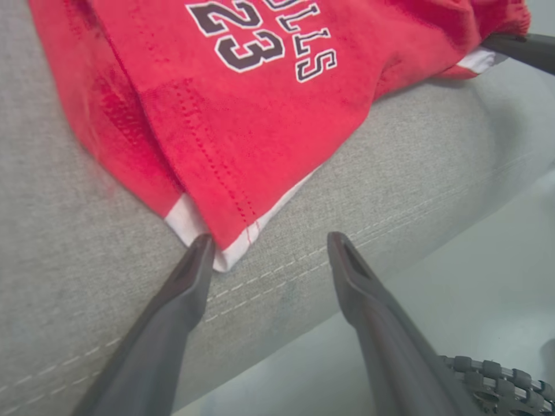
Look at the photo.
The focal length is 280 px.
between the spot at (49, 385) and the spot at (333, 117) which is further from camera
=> the spot at (333, 117)
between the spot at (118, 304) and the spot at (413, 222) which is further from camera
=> the spot at (413, 222)
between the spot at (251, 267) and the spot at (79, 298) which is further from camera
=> the spot at (251, 267)
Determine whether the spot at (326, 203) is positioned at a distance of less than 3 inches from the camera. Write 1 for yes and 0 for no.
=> 0
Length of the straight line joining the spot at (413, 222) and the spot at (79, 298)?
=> approx. 6.6 inches
